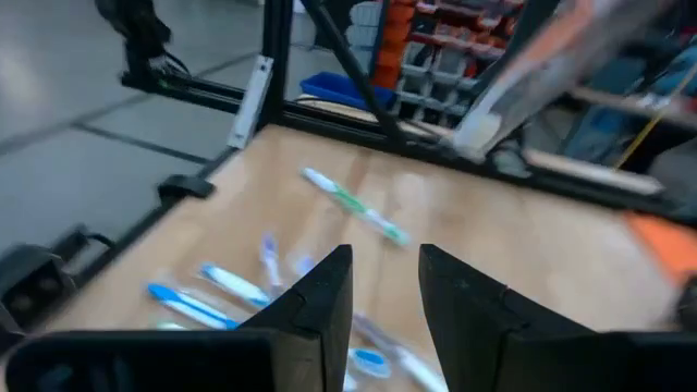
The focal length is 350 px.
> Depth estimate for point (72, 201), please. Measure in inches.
59.2 in
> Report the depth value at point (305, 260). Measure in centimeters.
34.7 cm
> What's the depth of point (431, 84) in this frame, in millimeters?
2031 mm
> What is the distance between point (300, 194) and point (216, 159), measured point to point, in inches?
5.1 in
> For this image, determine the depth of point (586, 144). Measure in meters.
2.284 m
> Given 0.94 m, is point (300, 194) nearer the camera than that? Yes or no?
yes
